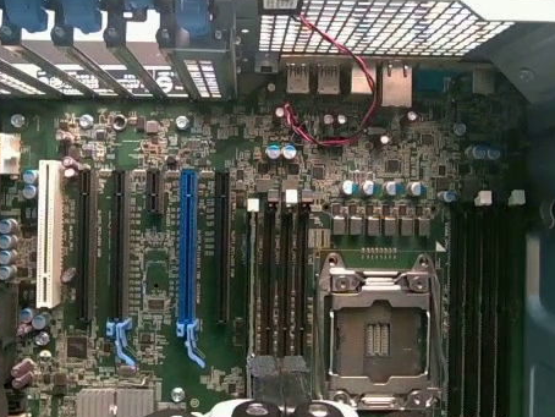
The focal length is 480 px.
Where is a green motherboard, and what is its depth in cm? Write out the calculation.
Pixel: (208, 188)
Opposite edges: (17, 282), (523, 237)
Span in the image = sqrt((523 - 17)^2 + (282 - 237)^2) = 508 px
True span: about 31.2 cm
Distance = focal length * true span / span in the image = 480 * 31.2 / 508 = 29.5 cm
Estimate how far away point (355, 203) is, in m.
0.296
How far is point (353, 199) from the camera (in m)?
0.296
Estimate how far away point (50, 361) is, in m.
0.292
